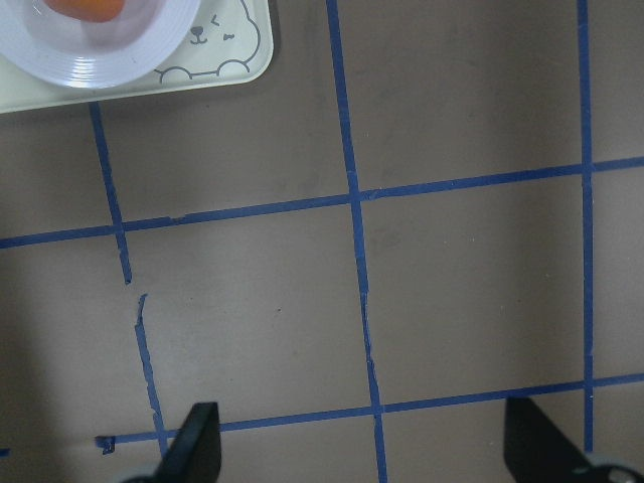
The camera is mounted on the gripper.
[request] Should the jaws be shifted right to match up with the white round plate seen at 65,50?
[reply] No.
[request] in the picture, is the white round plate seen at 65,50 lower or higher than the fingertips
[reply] Higher.
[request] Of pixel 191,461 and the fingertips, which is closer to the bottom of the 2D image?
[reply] Pixel 191,461.
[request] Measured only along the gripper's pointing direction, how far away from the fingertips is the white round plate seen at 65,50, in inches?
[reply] About 11.8 in.
